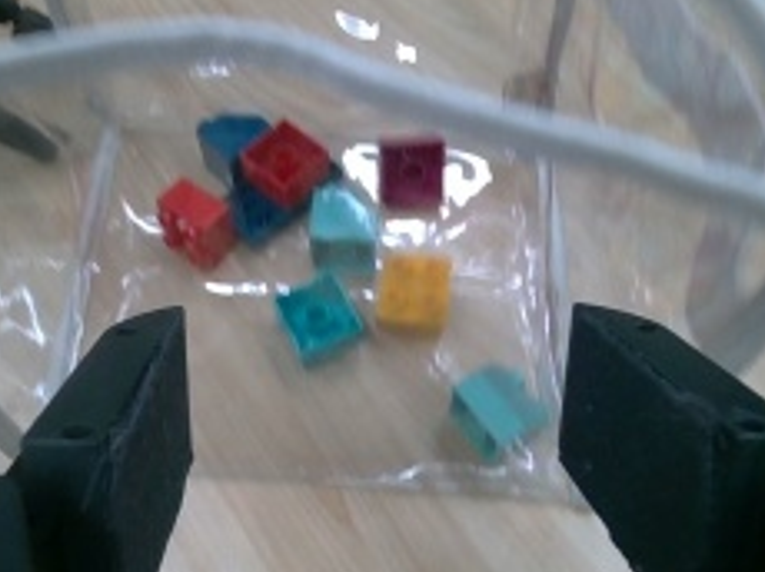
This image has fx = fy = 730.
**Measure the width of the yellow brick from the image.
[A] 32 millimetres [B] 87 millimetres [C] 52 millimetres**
A

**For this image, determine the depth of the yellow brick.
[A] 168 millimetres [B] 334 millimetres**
B

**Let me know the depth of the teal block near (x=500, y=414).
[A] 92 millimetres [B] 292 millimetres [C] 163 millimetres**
B

